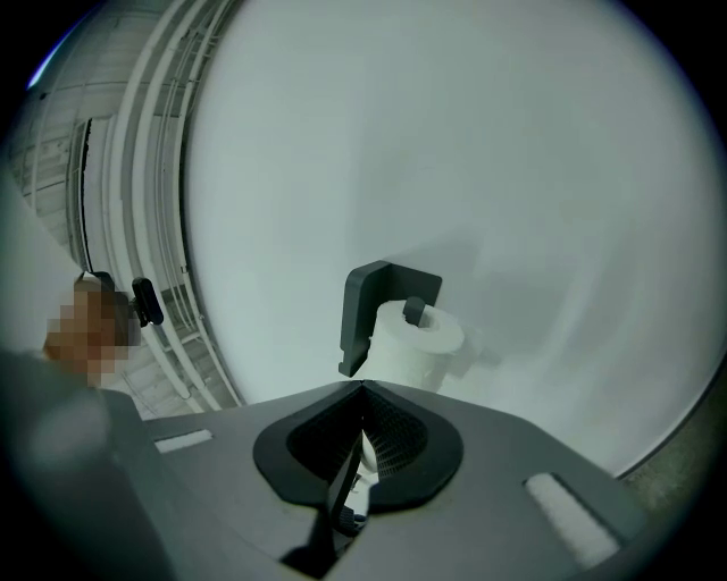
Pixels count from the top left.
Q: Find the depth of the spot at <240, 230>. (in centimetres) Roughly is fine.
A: 38 centimetres.
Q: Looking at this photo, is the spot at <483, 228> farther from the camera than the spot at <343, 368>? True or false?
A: False.
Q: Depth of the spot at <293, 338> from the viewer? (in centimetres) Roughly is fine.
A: 41 centimetres.
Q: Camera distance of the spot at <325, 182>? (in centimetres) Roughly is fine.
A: 23 centimetres.
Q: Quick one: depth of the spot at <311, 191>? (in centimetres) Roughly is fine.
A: 25 centimetres.
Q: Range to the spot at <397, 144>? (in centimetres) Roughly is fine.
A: 17 centimetres.
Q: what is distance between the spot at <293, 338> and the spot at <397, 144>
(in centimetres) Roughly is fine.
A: 44 centimetres.
